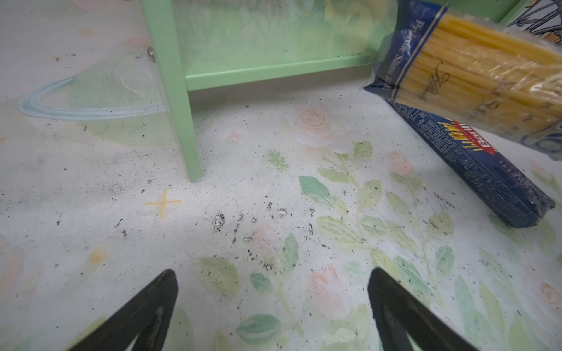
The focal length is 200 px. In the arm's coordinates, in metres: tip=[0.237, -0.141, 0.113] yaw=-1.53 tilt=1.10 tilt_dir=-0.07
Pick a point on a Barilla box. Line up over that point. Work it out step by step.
Barilla box: at (455, 133)
Where the gripper would land: (248, 301)
Offset right in the picture ≈ 0.315 m
Offset up in the picture ≈ 0.213 m
Picture right, in the arm's axes = (cos(yaw), sin(yaw)) = (cos(-1.53), sin(-1.53)) = (0.041, -0.999)
Picture up, in the arm's axes = (-sin(yaw), cos(yaw)) = (0.999, 0.041)
Move = offset right · picture right + offset up · picture up = 0.315 · (0.041, -0.999) + 0.213 · (0.999, 0.041) = (0.226, -0.306) m
New position = tip + move = (0.237, -0.141) + (0.226, -0.306) = (0.463, -0.447) m
Length of the move = √(0.226² + (-0.306)²) = 0.380 m
Lined up before moving (within 0.02 m)? 0.380 ≥ 0.02, so no
